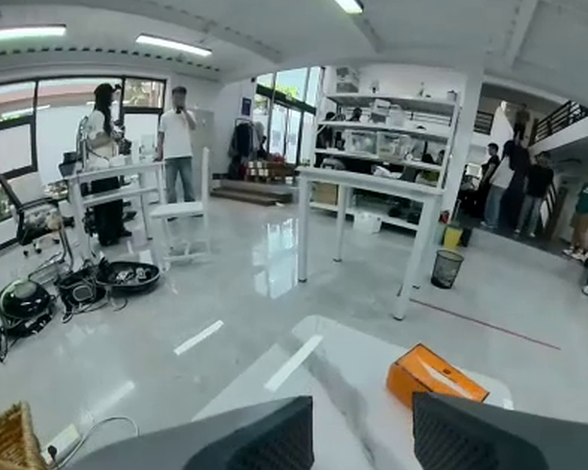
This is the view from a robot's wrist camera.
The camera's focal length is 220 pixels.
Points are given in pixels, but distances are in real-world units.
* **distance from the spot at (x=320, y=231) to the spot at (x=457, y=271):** 167 cm
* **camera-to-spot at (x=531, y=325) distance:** 94 cm
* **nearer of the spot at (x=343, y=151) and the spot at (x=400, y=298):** the spot at (x=400, y=298)
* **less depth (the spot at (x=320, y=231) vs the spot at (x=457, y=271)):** the spot at (x=457, y=271)
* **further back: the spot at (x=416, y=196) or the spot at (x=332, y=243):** the spot at (x=332, y=243)
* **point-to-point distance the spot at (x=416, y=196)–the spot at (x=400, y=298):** 57 cm
